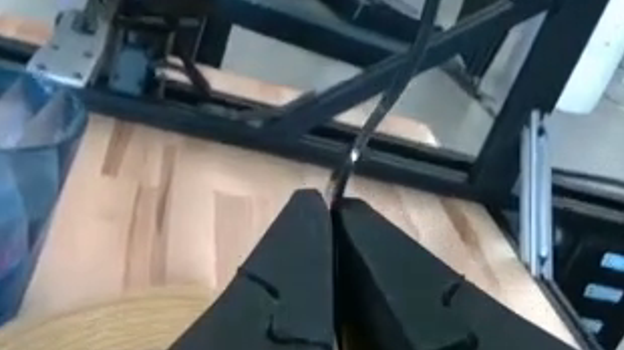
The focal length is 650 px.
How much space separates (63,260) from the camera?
0.384 meters

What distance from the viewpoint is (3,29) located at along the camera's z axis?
632 millimetres

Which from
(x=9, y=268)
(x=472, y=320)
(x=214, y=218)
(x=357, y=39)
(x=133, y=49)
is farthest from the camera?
(x=357, y=39)

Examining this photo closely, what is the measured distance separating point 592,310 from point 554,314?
229mm

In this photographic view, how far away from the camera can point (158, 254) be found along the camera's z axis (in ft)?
1.378

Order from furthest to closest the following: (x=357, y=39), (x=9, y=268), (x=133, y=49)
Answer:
(x=357, y=39)
(x=133, y=49)
(x=9, y=268)

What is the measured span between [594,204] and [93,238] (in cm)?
52.8

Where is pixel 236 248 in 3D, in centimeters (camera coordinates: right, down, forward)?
(-5.3, 5.0, 45.6)

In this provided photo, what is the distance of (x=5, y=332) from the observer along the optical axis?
32.0 centimetres

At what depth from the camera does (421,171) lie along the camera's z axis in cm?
62.9

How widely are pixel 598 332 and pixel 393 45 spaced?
0.411 metres

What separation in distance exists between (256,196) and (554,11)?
0.303 meters

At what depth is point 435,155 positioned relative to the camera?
0.668m

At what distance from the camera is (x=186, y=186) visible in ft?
1.641

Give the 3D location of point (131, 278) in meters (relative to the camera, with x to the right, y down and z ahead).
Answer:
(-0.108, 0.061, 0.392)

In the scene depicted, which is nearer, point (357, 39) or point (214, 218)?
point (214, 218)

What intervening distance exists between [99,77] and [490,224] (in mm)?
382

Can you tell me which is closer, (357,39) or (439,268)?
(439,268)

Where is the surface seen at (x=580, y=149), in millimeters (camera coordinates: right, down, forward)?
(1335, -132, 3321)

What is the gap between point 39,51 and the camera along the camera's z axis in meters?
0.549

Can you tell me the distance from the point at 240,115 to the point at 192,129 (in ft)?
0.147

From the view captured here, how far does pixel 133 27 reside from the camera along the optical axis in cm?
53.0

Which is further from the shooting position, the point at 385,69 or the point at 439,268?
the point at 385,69
